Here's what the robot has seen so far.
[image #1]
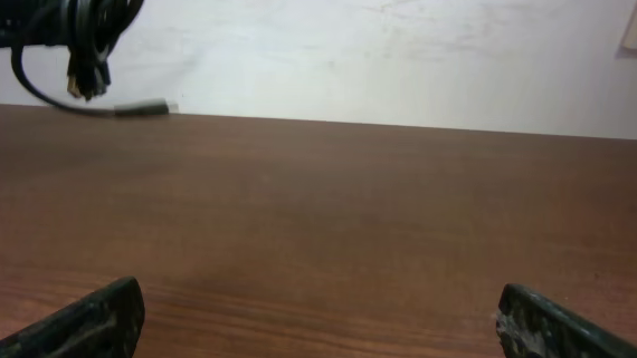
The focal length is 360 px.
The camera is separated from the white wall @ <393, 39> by 54.4 centimetres.
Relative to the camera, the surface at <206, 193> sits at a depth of 44.2 centimetres.
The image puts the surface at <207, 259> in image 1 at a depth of 34.6 centimetres.
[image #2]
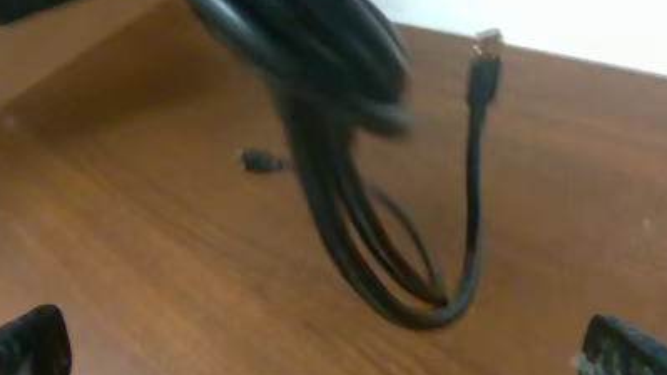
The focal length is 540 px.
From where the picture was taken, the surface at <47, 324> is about 9.0 centimetres away.
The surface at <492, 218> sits 48.9 centimetres from the camera.
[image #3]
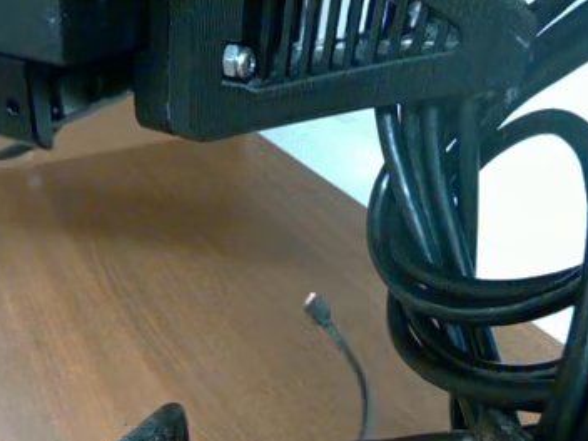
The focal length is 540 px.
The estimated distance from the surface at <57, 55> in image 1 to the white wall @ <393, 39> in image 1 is 58.7 centimetres.
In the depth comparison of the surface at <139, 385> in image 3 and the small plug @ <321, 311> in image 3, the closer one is the surface at <139, 385> in image 3.
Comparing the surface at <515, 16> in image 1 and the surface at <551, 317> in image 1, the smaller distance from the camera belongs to the surface at <551, 317> in image 1.
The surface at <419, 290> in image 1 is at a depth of 31.2 centimetres.
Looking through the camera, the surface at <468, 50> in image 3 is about 11.6 centimetres away.
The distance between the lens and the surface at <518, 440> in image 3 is 7.5 centimetres.
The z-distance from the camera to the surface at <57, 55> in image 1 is 64.1 centimetres.
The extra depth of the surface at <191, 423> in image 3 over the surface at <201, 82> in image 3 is 39.1 centimetres.
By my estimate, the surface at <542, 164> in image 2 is 51.6 centimetres from the camera.
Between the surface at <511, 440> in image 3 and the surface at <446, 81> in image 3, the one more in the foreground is the surface at <511, 440> in image 3.
